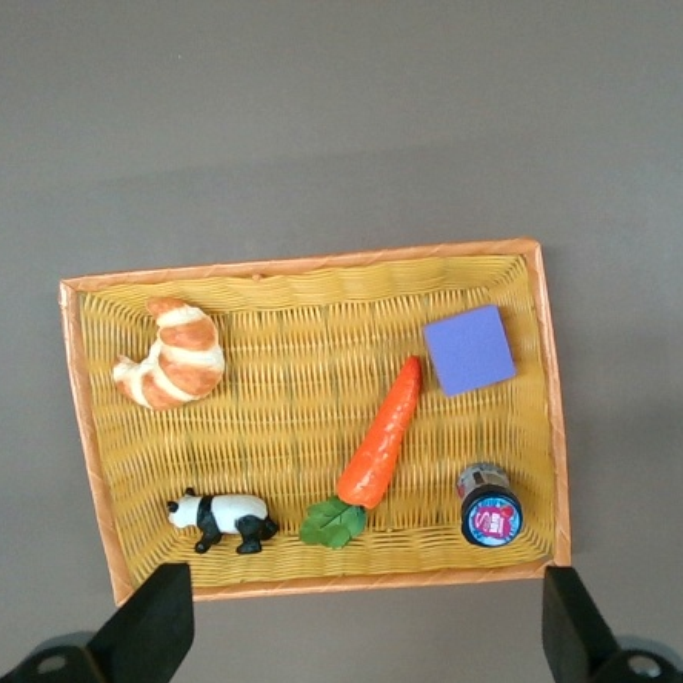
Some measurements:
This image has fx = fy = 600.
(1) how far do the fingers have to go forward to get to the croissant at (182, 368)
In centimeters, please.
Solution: 34.2 cm
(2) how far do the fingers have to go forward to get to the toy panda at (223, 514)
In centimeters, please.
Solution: 36.4 cm
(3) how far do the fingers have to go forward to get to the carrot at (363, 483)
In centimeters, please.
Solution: 35.1 cm
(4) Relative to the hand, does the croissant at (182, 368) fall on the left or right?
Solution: Left
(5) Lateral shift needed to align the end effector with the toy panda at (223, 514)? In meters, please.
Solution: Left by 0.153 m
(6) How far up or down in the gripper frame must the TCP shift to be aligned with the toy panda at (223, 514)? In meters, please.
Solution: Down by 0.095 m
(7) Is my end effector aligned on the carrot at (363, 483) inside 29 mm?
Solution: No
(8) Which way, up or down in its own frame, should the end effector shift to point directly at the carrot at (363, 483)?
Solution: Down
